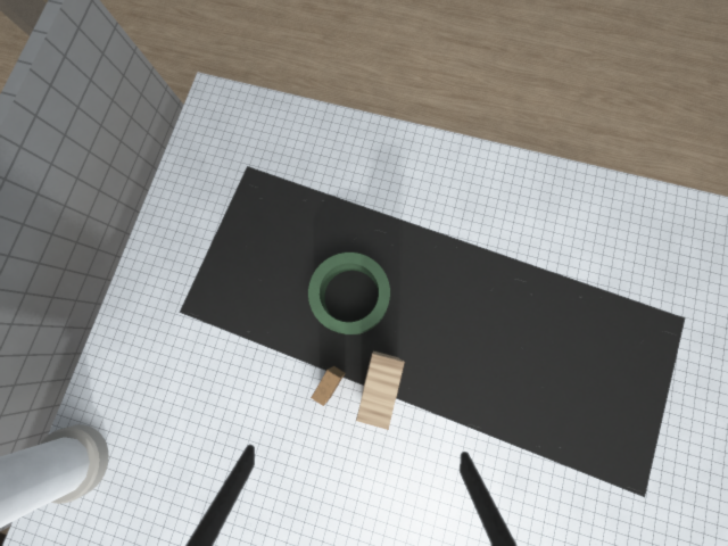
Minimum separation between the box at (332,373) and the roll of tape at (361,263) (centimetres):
4.4 cm
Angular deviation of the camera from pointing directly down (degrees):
11°
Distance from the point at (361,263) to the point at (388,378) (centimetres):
16.1 cm
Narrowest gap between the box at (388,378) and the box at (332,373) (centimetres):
2.9 cm
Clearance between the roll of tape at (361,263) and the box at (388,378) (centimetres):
2.8 cm
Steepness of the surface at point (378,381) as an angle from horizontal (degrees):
0°
